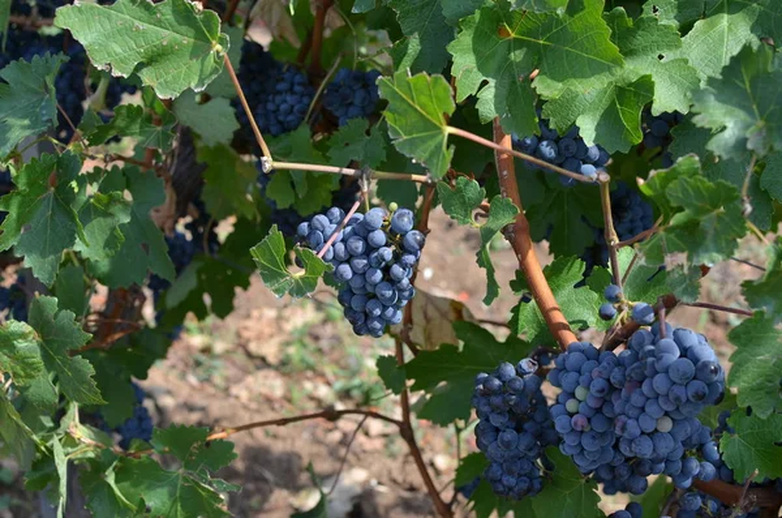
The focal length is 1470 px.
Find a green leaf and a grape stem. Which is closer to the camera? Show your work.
Green leaf: at (459, 371), depth ≈ 141.7 cm
Grape stem: at (525, 242), depth ≈ 117.9 cm
Compare the depths: 117.9 < 141.7
Answer: grape stem
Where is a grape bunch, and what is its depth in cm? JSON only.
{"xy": [514, 428], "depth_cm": 120.5}
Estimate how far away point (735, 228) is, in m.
1.003
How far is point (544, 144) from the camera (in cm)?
125.8
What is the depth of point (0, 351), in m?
1.270
